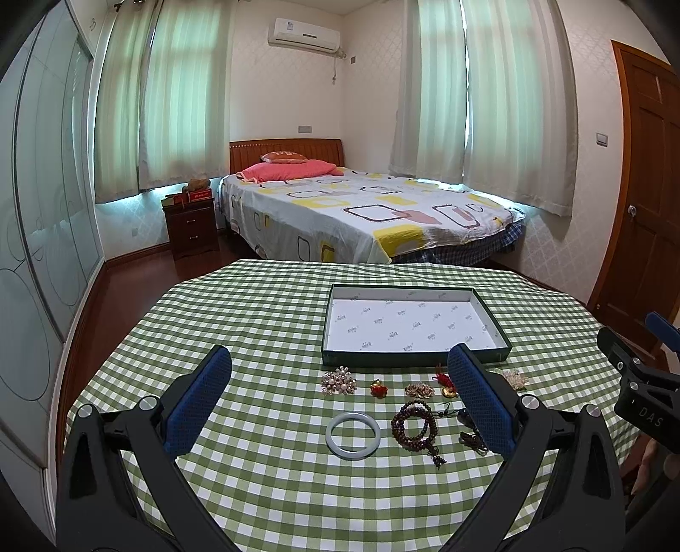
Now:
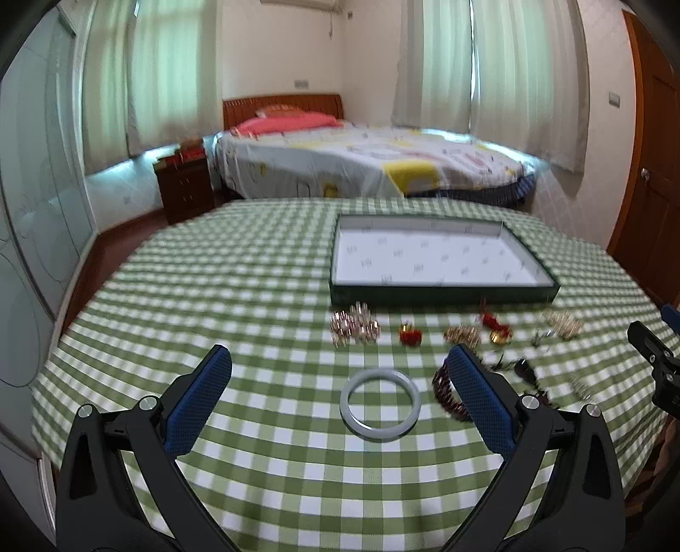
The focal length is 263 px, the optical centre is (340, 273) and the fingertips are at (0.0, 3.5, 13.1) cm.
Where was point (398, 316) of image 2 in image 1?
[372, 375]
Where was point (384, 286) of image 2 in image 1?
[363, 352]
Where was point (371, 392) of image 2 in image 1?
[347, 428]
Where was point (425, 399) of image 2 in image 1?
[384, 434]
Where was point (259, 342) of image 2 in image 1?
[270, 390]
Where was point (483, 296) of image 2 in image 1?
[439, 360]
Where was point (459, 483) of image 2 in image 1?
[403, 490]
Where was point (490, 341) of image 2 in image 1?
[441, 394]
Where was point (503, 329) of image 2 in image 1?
[452, 386]
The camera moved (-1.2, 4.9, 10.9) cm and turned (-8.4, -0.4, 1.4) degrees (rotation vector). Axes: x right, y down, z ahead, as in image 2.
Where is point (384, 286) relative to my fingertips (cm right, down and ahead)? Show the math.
In image 1: (363, 352)
Lens distortion: too large to triangulate
Depth ≈ 28.9 cm
Right of the camera = (x - centre x) · depth / focal length = (384 - 340) · 28.9 / 263 = 4.8 cm
Down from the camera = (y - centre y) · depth / focal length = (286 - 273) · 28.9 / 263 = 1.4 cm
From the fingertips = (right, down, depth) - fingertips = (4.8, 1.4, 28.9) - (0.0, 3.5, 13.1) = (4.8, -2.1, 15.8) cm
Between the fingers? no
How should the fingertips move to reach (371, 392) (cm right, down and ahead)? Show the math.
In image 1: (347, 428)
Lens distortion: noticeable, but triangulation still works here
Without the rotation = (347, 428) rotated by (8.4, 0.4, -1.4) degrees = (351, 380)
Shift in x = 351 - 371 = -20 px
Pixels from centre = 351 - 340 = 11 px
Depth = (focal length · move right - pixels from centre · move ahead) / shift = (263 · (-1.2) - 11 · 10.9) / (-20) = (-315.6 - 119.9) / (-20) = -435.5 / (-20) = 21.8 cm
Right of the camera ≈ 2.8 cm
Down from the camera ≈ 10.6 cm
From the fingertips = (right, down, depth) - fingertips = (2.8, 10.6, 21.8) - (0.0, 3.5, 13.1) = (2.8, 7.1, 8.7) cm
Between the fingers? no
